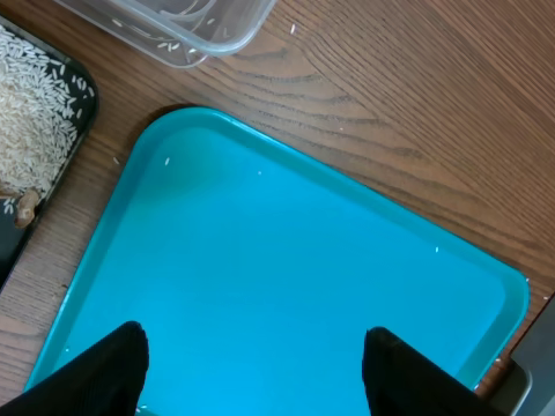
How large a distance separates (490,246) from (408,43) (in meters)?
0.21

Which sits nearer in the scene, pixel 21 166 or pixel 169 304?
pixel 21 166

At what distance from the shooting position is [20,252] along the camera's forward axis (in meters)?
0.26

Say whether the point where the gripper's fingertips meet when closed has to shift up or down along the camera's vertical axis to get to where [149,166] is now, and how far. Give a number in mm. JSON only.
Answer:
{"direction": "up", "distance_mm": 63}

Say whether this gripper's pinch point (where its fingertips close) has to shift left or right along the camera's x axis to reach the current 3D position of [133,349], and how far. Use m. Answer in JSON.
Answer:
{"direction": "left", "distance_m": 0.027}

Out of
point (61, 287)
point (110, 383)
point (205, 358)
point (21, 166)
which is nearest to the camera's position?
point (110, 383)

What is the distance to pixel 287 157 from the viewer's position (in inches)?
11.15

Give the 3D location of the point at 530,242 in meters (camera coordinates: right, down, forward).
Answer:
(0.253, 0.034, 0.389)

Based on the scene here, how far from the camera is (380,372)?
0.08 m

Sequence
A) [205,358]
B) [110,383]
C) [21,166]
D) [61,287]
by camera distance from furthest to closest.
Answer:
[205,358], [61,287], [21,166], [110,383]

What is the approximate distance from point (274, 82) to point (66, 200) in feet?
0.57

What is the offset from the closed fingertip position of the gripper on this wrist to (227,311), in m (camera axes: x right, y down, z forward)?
(-0.037, 0.054, 0.222)

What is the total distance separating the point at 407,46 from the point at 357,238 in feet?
0.52

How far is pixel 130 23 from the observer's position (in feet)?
0.78

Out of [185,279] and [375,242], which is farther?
[375,242]

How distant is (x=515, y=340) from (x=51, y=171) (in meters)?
0.49

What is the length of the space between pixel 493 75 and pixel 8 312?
16.98 inches

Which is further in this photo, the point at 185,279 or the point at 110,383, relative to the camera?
the point at 185,279

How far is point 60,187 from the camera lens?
0.26m

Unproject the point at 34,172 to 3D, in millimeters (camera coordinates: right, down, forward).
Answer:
(-166, -24, 245)

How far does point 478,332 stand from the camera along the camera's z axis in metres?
0.40

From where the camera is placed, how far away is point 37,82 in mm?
231

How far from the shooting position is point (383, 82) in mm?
298

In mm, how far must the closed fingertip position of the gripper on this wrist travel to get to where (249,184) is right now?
201

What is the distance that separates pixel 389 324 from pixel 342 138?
0.19 metres

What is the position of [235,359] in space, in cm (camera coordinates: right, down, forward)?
(-3.8, 13.6, 33.4)

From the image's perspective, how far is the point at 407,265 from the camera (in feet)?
1.16
